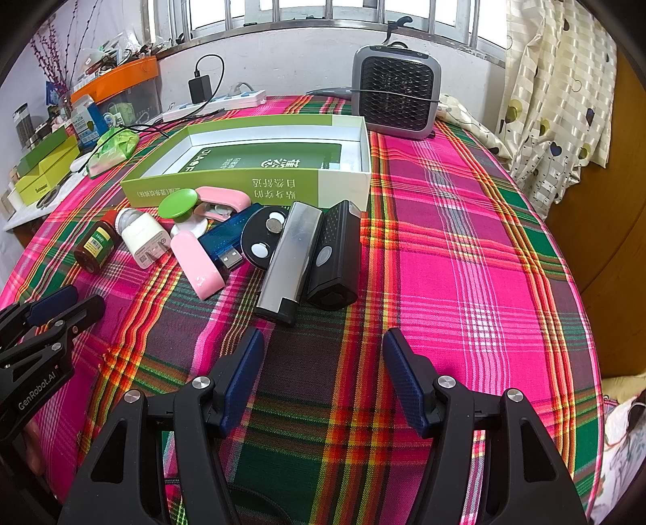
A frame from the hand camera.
Which has the larger depth value, the surface at (374, 288) or the surface at (213, 181)? surface at (213, 181)
Which has the larger depth value, the surface at (159, 322) or the surface at (215, 145)? surface at (215, 145)
Which has the larger depth value, the surface at (290, 236) or the surface at (289, 372)? surface at (290, 236)
Depth to the surface at (454, 374), please. [centimetres] 10.9
How far would I have to move to get from the surface at (159, 322) to the surface at (454, 374) in a straight line (centimetres)? 17.2
How distant is the surface at (213, 181) from the surface at (215, 145) (centimetres)? 15.3
How far apart, point to point, are the surface at (289, 372) and the surface at (290, 236) (centimetres)? 7.6
